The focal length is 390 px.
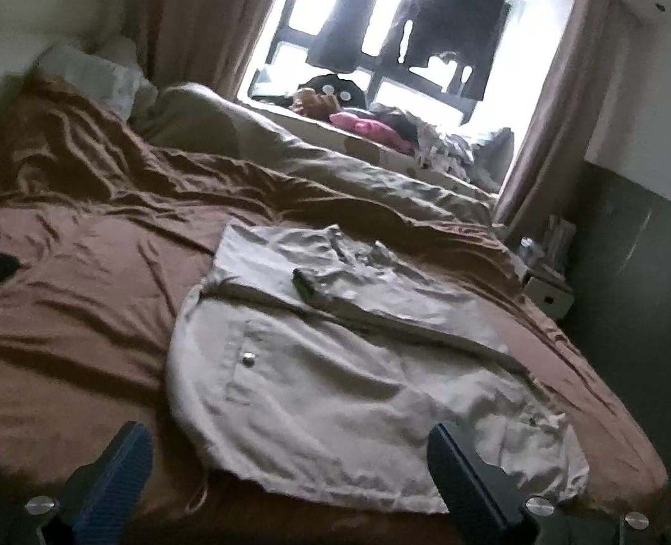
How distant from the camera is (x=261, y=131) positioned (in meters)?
1.27

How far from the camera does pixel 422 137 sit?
197.8 centimetres

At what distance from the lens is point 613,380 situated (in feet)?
4.72

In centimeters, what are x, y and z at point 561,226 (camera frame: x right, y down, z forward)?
(125.4, -28.3, 188.6)

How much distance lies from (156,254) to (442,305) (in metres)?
0.58

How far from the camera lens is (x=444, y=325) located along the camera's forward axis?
0.71 metres

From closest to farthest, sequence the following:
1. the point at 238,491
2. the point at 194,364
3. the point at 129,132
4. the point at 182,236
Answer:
1. the point at 238,491
2. the point at 194,364
3. the point at 182,236
4. the point at 129,132

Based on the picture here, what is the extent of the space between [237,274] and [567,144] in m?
1.99

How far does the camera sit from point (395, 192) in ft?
4.40

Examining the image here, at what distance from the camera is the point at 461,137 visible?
217.5 centimetres

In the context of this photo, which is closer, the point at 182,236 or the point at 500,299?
the point at 182,236

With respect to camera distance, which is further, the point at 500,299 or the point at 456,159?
the point at 456,159

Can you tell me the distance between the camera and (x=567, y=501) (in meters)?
0.37

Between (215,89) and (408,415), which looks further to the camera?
(215,89)

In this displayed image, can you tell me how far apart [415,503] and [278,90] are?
227.8 centimetres

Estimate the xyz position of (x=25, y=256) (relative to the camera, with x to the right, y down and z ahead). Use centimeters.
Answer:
(-46.2, -4.0, 45.2)

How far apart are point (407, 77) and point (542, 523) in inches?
109.61

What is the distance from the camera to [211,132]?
1.15 meters

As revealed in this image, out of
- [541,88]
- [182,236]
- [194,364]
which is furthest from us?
[541,88]

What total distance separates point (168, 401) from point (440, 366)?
429mm

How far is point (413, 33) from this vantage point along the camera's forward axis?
1897mm

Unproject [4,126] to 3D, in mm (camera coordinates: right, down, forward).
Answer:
(-801, -407, 664)

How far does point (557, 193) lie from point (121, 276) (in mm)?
2127
